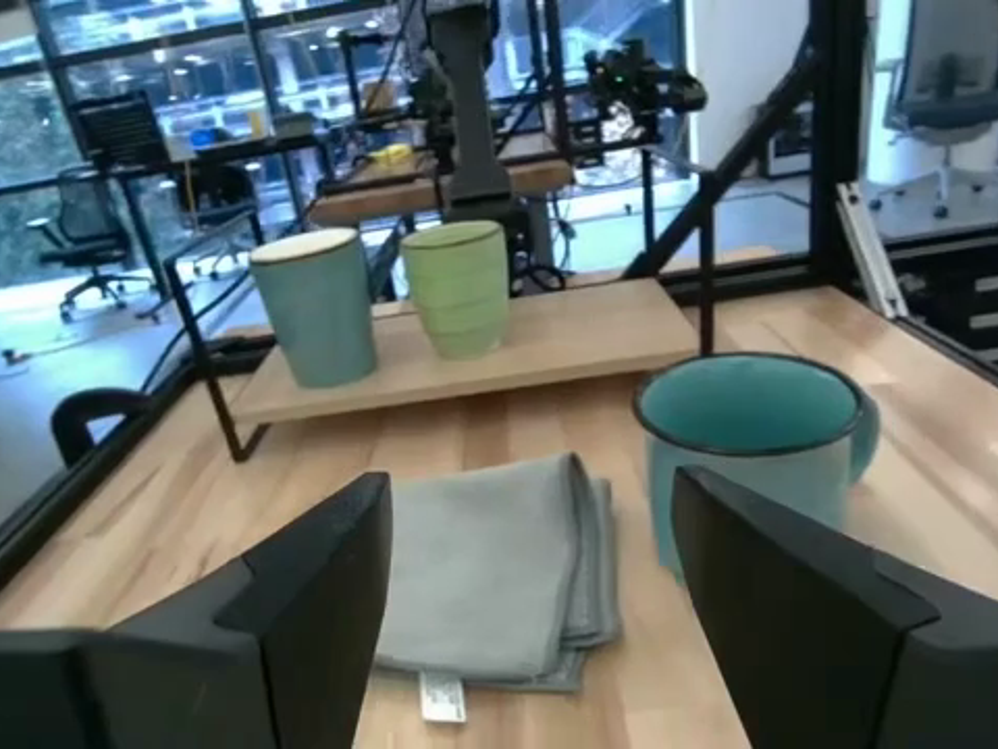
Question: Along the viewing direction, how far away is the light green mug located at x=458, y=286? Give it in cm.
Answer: 55.5

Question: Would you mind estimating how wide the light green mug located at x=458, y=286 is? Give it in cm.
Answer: 8.3

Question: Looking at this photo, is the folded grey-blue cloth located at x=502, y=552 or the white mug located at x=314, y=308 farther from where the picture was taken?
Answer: white mug

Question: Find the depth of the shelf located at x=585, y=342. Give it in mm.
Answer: 586

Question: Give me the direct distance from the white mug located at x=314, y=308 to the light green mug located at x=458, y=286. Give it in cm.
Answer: 11.9

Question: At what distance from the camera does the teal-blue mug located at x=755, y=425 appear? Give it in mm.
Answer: 383

